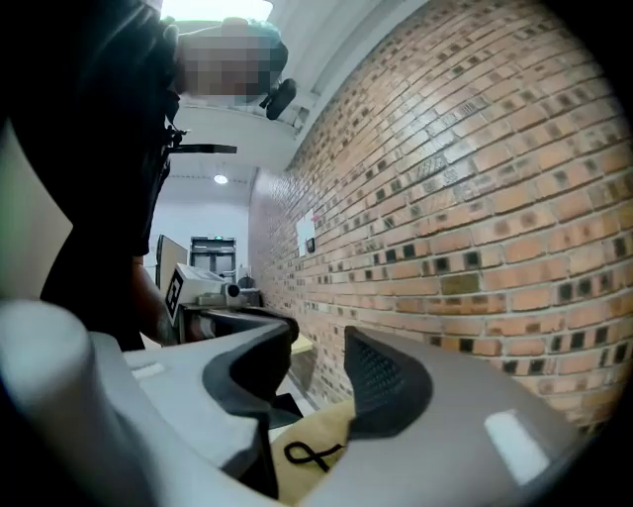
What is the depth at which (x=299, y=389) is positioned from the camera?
129.5 centimetres

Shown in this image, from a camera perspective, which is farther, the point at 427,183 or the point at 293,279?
the point at 293,279

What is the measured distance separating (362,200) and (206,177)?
6902mm

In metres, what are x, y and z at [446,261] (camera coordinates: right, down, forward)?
(0.377, 0.025, 0.360)

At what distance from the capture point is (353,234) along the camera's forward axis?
70.8 centimetres

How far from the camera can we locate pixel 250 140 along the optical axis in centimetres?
122.3

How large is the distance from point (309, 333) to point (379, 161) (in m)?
1.211

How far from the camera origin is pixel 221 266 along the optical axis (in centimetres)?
526.9

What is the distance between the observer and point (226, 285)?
0.174m

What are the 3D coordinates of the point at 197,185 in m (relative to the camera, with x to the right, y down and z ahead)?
(-4.952, -2.778, 4.850)

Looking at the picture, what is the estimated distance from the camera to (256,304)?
2.607 m

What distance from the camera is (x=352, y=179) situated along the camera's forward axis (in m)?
0.708

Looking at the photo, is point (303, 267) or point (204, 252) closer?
point (303, 267)

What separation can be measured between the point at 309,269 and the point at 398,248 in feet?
2.352

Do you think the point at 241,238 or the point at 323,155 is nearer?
the point at 323,155

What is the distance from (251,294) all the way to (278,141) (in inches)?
95.96

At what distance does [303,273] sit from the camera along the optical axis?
119.4 cm
